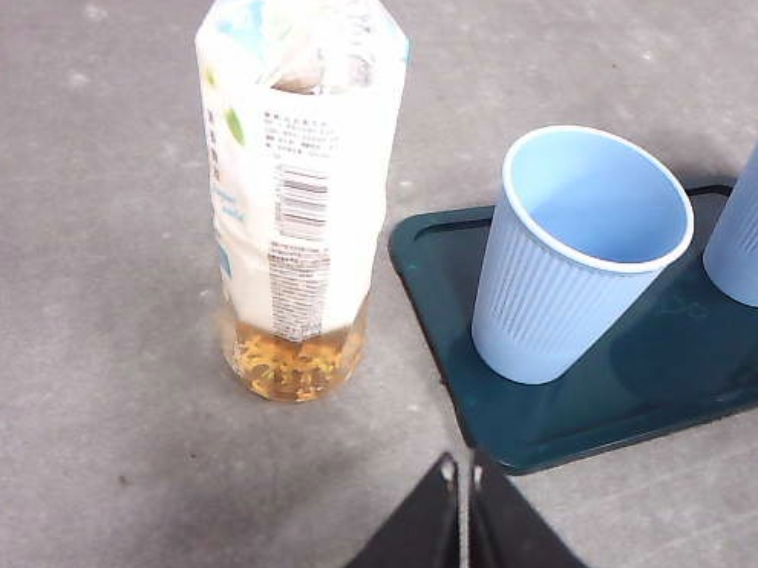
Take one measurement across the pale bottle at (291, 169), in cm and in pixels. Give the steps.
Real size ~ 5.4 cm
Endpoints: (209, 169), (388, 169)
Apparent size = 388 - 209 = 179 px
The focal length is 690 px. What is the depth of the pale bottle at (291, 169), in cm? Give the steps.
Depth = focal length * real size / apparent size = 690 * 5.4 / 179 = 20.8 cm
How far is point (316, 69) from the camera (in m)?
0.19
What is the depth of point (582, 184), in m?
0.32
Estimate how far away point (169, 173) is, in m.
0.39
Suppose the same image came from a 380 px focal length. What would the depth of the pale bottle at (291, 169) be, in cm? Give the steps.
Depth = focal length * real size / apparent size = 380 * 5.4 / 179 = 11.5 cm
